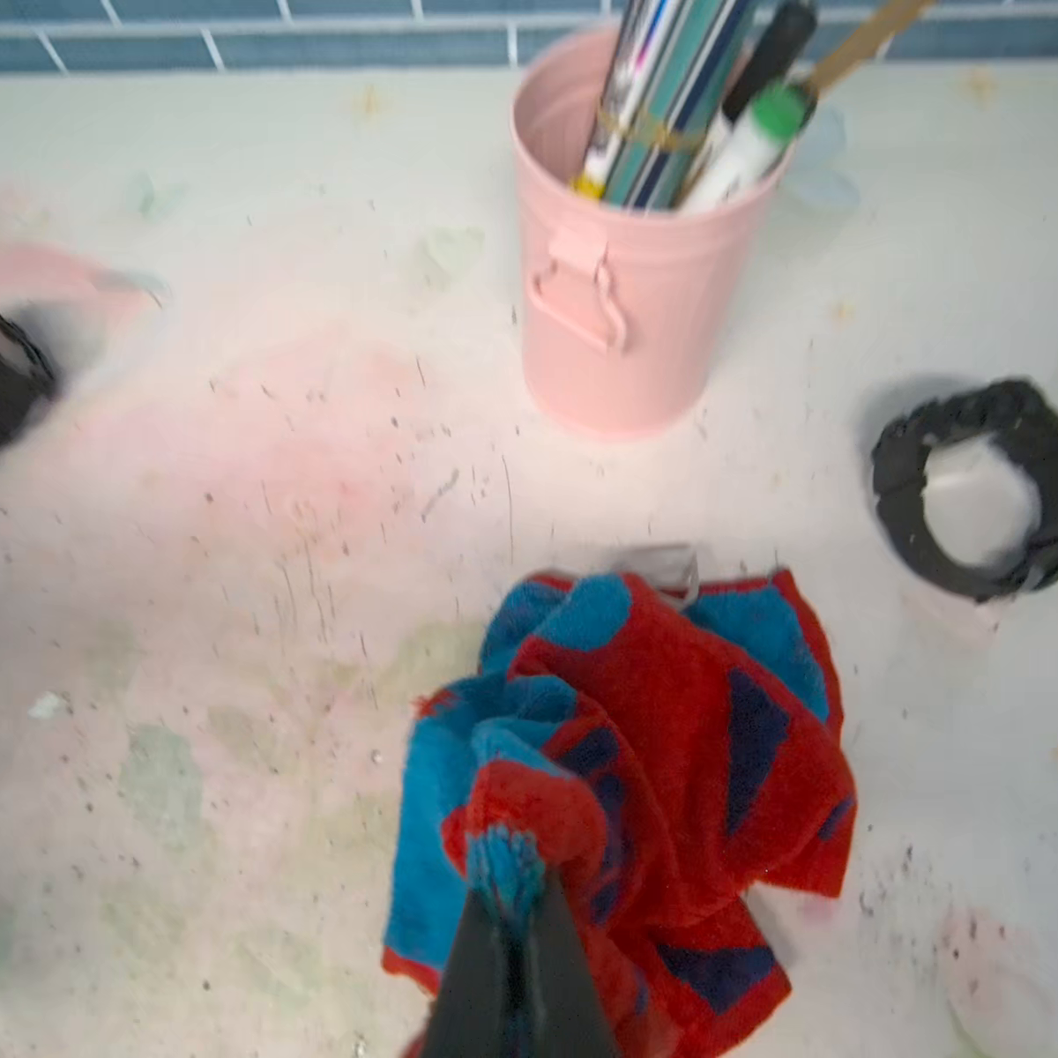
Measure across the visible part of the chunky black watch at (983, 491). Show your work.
True size ≈ 8.1 cm
Edges: (954, 396), (1014, 593)
Size in the image = √((1014 − 954)² + (593 − 396)²) = 206 px
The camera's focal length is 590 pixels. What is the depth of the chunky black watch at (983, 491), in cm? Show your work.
Distance = focal length × true size / size in the image = 590 × 8.1 / 206 = 23.2 cm
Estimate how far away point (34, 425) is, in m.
0.322
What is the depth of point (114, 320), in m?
0.350
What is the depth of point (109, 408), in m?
0.324
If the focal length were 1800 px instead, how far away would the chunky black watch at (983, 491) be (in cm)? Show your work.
Distance = focal length × true size / size in the image = 1800 × 8.1 / 206 = 70.8 cm
